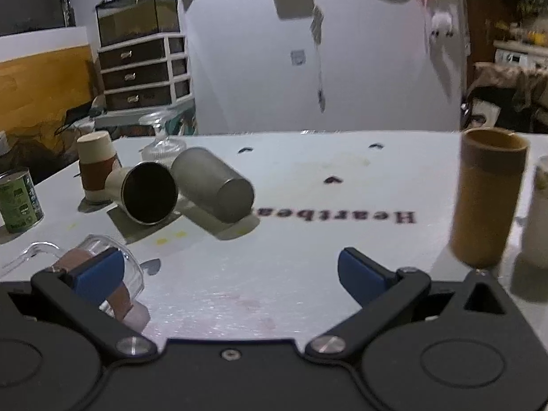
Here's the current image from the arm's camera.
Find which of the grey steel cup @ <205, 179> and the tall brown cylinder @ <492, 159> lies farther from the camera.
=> the grey steel cup
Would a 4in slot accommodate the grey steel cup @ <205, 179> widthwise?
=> yes
